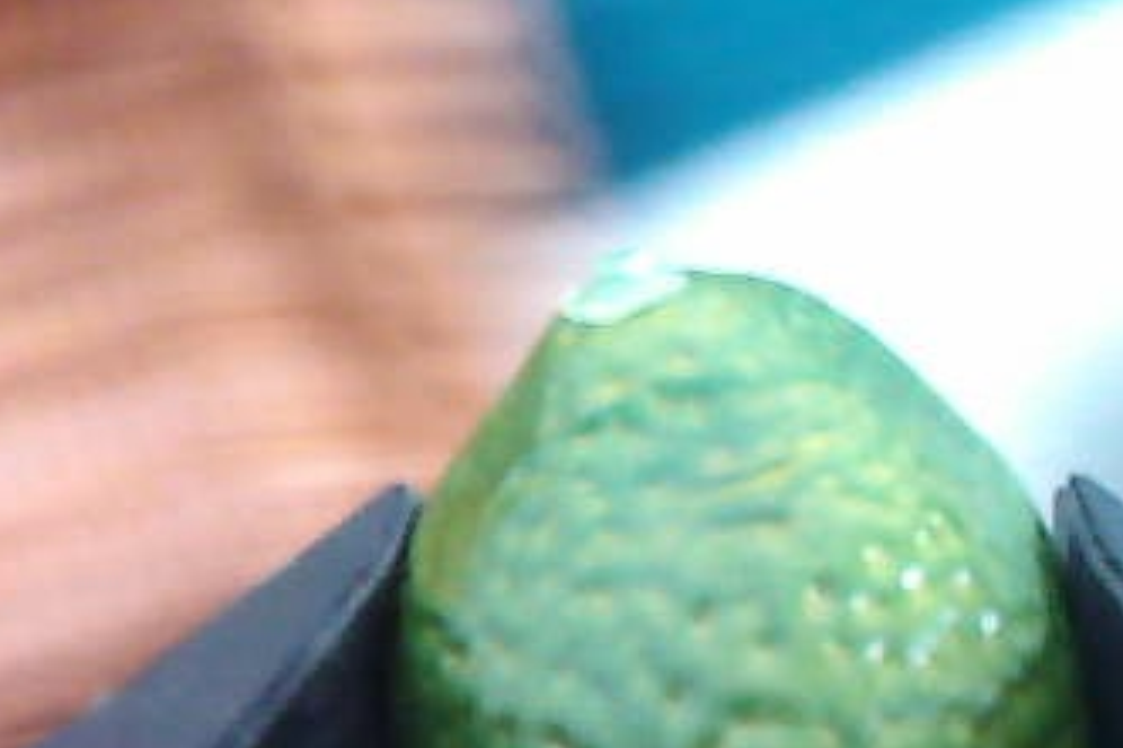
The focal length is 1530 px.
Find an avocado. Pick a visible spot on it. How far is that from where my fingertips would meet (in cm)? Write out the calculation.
Where the fingertips would meet: at (758, 527), depth ≈ 12.3 cm
Avocado: at (749, 651), depth ≈ 9.6 cm
Forward = object depth - fingertip depth = 9.6 - 12.3 = -2.7 cm
Right of the fingertips ≈ -0.1 cm
Down from the fingertips ≈ 0.1 cm
Straight-line distance = √(forward² + right² + down²) = √((-2.7)² + (-0.1)² + 0.1²) = 2.7 cm
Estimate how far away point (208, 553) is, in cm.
24.3
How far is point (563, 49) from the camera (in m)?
0.280
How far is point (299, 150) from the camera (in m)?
0.240
